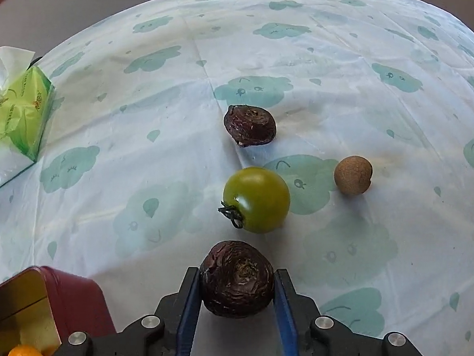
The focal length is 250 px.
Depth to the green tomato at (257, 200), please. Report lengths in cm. 12 centimetres
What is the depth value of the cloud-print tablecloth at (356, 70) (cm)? 20 centimetres
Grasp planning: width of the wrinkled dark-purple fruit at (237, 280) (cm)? 3 centimetres
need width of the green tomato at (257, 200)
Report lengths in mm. 36 millimetres
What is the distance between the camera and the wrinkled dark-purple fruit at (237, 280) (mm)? 105 millimetres
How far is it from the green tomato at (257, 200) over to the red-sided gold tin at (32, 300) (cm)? 18 centimetres
